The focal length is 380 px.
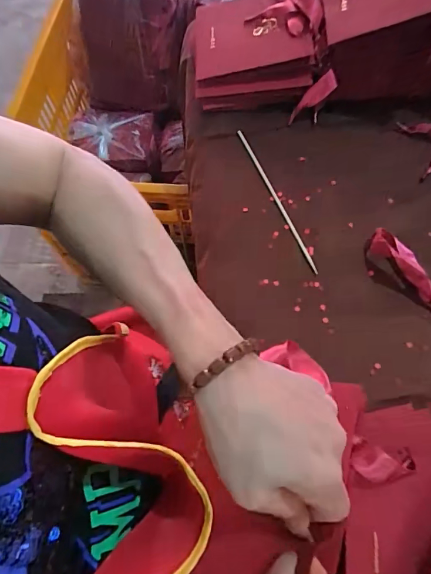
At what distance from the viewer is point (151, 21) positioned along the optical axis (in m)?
0.65

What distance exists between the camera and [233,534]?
25.6cm

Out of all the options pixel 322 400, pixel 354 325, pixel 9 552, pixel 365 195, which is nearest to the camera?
pixel 9 552

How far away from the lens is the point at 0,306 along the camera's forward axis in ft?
0.57

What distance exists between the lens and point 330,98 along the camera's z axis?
0.44 metres

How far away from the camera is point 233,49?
44.9 centimetres

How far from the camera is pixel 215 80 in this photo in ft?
1.45

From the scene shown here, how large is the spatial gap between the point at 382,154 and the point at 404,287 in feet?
0.54

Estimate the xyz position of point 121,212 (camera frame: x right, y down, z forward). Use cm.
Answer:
(-6.2, -5.1, 25.6)

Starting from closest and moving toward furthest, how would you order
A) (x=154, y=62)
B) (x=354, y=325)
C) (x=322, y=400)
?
1. (x=322, y=400)
2. (x=354, y=325)
3. (x=154, y=62)

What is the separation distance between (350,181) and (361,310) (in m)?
0.15

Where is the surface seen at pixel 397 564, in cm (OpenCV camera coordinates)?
(11.9, 17.9, 26.1)

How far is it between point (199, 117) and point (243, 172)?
3.78 inches

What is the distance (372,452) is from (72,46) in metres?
0.92

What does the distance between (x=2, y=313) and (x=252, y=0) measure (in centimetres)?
50.0

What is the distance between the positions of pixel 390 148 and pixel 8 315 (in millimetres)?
432

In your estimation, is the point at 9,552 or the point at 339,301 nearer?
the point at 9,552

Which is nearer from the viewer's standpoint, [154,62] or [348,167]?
[348,167]

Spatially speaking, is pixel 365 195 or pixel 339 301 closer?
pixel 339 301

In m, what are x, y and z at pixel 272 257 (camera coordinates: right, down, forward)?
(0.059, -0.031, 0.394)

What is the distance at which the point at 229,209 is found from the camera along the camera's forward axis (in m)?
0.41

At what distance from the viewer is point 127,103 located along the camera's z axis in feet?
2.73

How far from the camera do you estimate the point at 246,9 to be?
46.1 cm
